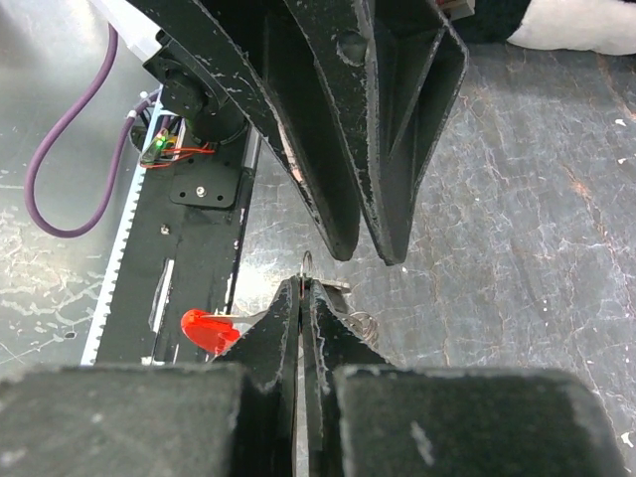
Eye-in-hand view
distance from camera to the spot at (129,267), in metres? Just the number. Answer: 0.42
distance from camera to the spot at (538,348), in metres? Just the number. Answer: 0.39
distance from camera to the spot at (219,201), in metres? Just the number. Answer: 0.43
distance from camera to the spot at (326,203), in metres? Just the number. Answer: 0.15
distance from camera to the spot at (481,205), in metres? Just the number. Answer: 0.43
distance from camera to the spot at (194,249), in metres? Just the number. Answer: 0.42
